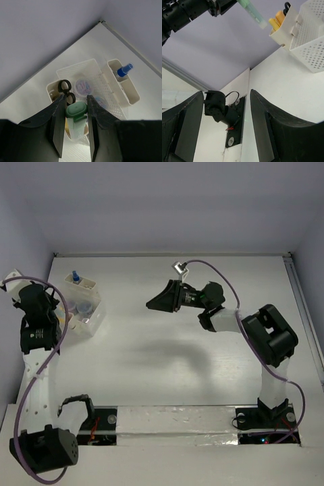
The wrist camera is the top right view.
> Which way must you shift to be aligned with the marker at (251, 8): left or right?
right
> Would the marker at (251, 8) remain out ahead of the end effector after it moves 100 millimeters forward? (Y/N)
Y
